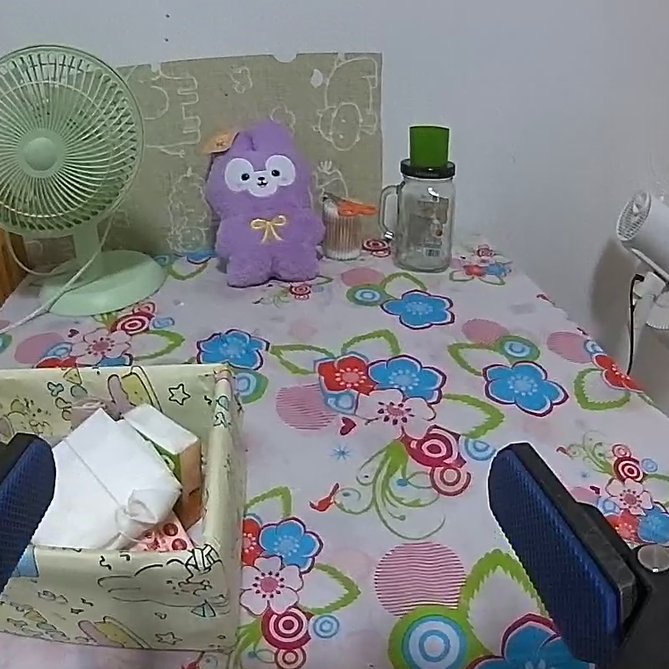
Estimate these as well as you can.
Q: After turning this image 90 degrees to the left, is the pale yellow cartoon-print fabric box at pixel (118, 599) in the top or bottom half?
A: bottom
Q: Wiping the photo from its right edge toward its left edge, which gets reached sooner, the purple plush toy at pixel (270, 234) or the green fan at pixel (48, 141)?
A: the purple plush toy
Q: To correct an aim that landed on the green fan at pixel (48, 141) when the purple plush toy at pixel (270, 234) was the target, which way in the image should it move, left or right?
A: right
